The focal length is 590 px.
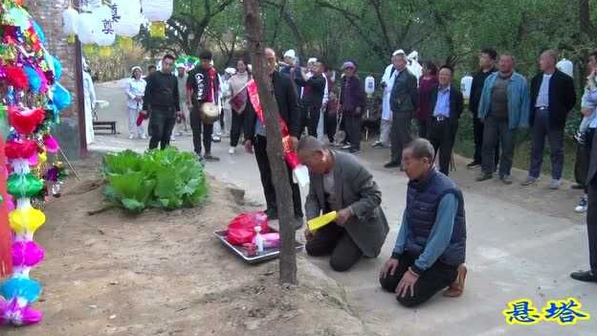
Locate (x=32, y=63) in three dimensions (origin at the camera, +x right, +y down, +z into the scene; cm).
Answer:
(-178, -70, 397)

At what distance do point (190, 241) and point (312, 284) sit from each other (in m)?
1.69

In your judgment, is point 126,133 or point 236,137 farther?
point 126,133

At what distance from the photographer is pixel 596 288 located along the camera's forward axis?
4555mm

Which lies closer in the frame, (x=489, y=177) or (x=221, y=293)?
(x=221, y=293)

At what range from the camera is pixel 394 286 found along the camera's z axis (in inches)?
176

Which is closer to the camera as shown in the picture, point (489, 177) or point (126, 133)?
point (489, 177)

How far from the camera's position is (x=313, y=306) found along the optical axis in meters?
3.65

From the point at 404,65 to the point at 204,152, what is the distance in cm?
386

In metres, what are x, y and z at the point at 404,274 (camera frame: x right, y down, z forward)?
(0.78, 0.78, 4.38)

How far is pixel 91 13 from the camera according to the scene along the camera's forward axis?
869cm

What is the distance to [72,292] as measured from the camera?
4318 mm

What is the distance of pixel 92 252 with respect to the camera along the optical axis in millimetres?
5259

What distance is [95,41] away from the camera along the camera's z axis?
8728 millimetres

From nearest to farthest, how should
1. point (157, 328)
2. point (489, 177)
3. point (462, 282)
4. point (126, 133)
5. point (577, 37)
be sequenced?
point (157, 328)
point (462, 282)
point (489, 177)
point (577, 37)
point (126, 133)

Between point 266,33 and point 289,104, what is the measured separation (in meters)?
12.7

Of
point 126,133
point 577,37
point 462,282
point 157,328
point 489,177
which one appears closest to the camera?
point 157,328

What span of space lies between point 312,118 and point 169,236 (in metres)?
6.32

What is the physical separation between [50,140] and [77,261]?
3.48 feet

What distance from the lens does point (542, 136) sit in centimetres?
784

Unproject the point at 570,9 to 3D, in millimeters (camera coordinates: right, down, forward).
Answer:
(5034, -2937, 10990)

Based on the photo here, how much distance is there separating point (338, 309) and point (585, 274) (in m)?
2.26

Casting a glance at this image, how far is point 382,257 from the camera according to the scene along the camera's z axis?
5.30m
